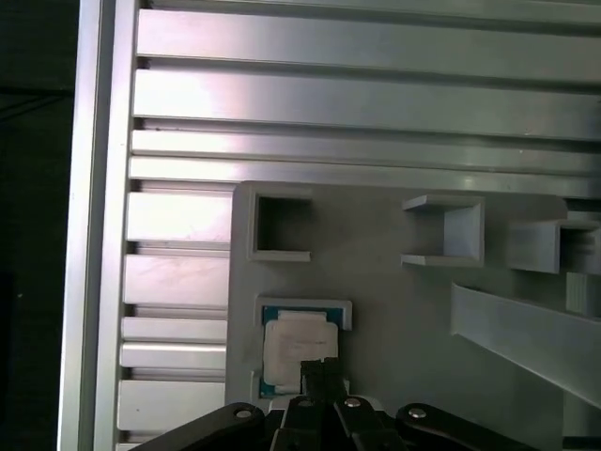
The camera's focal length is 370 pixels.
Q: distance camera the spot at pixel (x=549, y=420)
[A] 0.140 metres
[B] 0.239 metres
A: [B] 0.239 metres
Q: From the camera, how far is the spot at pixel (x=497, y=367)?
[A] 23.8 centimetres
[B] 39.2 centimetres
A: [A] 23.8 centimetres
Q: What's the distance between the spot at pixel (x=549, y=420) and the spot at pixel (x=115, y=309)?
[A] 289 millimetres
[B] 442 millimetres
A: [A] 289 millimetres
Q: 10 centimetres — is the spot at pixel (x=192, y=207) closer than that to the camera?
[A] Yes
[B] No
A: [B] No
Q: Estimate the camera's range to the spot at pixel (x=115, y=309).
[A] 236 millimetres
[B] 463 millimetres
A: [A] 236 millimetres
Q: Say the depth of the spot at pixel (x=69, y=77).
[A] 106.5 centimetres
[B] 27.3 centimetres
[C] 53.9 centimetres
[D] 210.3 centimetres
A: [A] 106.5 centimetres
